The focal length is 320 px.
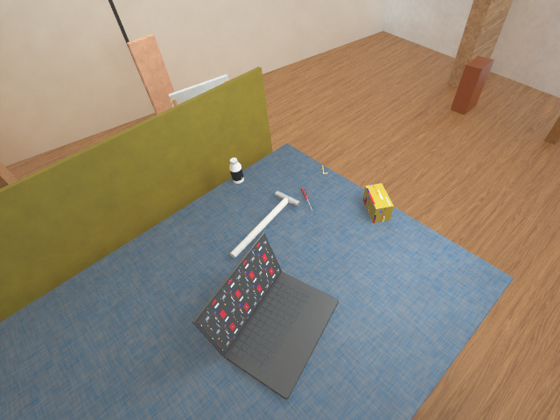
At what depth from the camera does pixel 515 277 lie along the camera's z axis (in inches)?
75.92

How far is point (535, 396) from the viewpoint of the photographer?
1.522 m

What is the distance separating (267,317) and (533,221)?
217.1 cm

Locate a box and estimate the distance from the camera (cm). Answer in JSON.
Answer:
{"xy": [377, 203], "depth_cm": 112.2}

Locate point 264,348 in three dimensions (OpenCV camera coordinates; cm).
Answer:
(-4.3, 38.6, 89.0)

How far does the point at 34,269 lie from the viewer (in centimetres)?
116.3

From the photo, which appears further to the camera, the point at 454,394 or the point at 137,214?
the point at 454,394

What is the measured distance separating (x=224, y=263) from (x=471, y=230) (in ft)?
6.057

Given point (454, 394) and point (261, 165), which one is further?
point (454, 394)

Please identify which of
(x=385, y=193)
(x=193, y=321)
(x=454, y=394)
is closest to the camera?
(x=193, y=321)

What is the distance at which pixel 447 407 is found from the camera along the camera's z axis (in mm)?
1526

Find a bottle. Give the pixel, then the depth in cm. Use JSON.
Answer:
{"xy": [236, 171], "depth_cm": 131.9}

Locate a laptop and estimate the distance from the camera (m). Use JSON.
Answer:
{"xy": [265, 319], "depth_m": 0.945}

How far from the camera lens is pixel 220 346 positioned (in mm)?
863

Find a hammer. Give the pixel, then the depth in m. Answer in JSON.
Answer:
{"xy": [266, 221], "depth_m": 1.185}

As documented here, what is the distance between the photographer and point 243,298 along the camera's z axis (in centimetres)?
90.9

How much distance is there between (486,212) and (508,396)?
1211mm

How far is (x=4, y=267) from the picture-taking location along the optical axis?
1.088 metres

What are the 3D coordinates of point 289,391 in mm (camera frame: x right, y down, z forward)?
(23, 463, 815)

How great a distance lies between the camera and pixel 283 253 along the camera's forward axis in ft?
3.648

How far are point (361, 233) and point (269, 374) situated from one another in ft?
1.839
